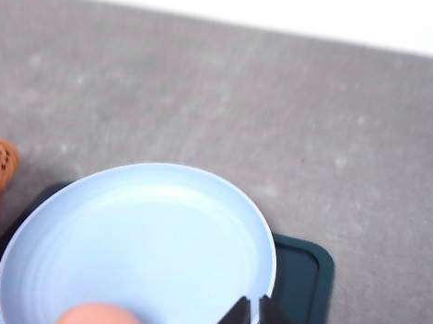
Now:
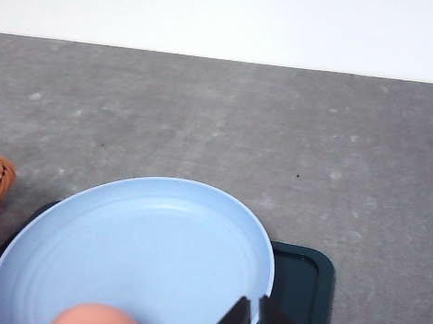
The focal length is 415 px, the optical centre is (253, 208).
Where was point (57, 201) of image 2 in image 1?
[60, 184]
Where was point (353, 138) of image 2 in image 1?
[360, 120]
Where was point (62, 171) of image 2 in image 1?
[64, 148]
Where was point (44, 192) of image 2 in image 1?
[47, 171]
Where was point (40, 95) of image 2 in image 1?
[41, 58]
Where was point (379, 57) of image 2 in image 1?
[393, 28]
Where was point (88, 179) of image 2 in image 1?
[92, 158]
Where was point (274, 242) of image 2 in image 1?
[275, 234]
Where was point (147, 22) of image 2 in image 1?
out of view
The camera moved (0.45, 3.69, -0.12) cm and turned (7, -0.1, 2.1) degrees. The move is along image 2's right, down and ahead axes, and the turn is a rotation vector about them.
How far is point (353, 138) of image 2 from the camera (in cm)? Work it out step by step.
In image 1: (360, 120)
Lens distortion: small
Corrected for the turn = (360, 120) rotated by (-7, 0.1, -2.1) degrees = (356, 168)
Parallax in y = 168 - 138 = 30 px
Pixels from centre = 168 - 208 = -40 px
Depth = (focal length * move down - pixels from centre * move ahead) / parallax = (415 * 3.69 - (-40) * (-0.12)) / 30 = (1531.35 - 4.8) / 30 = 1526.55 / 30 = 50.9 cm
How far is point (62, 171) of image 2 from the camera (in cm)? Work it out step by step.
In image 1: (64, 148)
Lens distortion: small
Corrected for the turn = (64, 148) rotated by (-7, 0.1, -2.1) degrees = (65, 206)
Parallax in y = 206 - 171 = 35 px
Pixels from centre = 206 - 208 = -2 px
Depth = (focal length * move down - pixels from centre * move ahead) / parallax = (415 * 3.69 - (-2) * (-0.12)) / 35 = (1531.35 - 0.24) / 35 = 1531.11 / 35 = 43.7 cm
